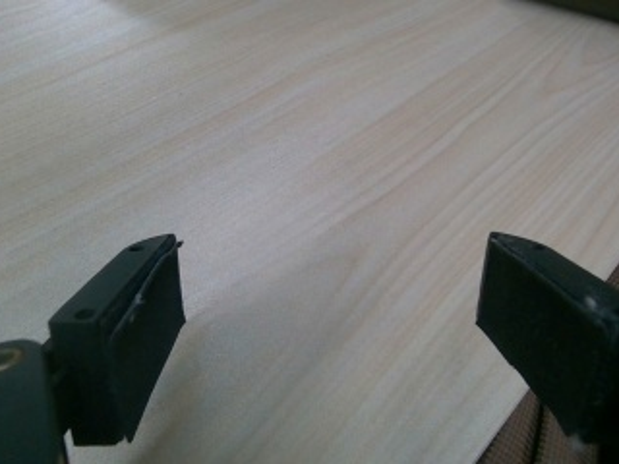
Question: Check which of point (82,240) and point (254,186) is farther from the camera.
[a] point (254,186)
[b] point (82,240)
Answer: a

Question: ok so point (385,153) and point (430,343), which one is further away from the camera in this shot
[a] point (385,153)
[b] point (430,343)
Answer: a

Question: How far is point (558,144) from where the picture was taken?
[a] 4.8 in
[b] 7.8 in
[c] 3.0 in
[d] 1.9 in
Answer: b

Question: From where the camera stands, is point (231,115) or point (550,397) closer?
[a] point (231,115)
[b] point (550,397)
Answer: b

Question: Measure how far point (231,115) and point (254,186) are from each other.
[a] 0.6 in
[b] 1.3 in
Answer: b

